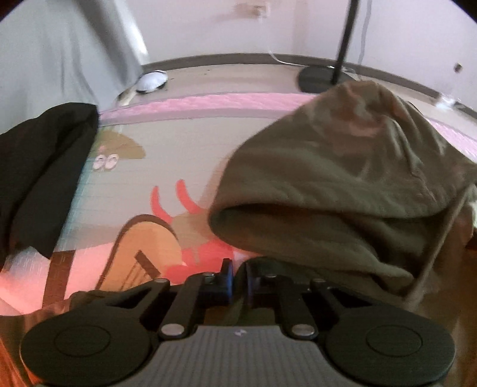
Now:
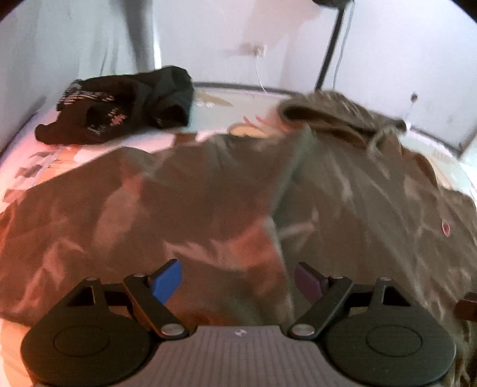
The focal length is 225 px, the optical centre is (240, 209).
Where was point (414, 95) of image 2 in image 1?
[458, 65]
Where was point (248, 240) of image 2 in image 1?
out of view
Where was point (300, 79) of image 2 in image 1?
[319, 41]
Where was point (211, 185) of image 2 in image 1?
out of view
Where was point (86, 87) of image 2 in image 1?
out of view
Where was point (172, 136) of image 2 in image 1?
[46, 258]
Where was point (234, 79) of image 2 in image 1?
[235, 48]
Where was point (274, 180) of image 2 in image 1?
out of view
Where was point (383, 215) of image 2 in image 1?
out of view
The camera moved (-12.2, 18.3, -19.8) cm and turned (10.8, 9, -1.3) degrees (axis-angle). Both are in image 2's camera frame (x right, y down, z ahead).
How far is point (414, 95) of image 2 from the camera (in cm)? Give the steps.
Same point in image 1: (458, 65)
Lens distortion: too large to triangulate
Depth ≈ 117.7 cm
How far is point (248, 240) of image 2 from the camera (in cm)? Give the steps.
Same point in image 1: out of view, so can't triangulate
Depth ≈ 20.3 cm
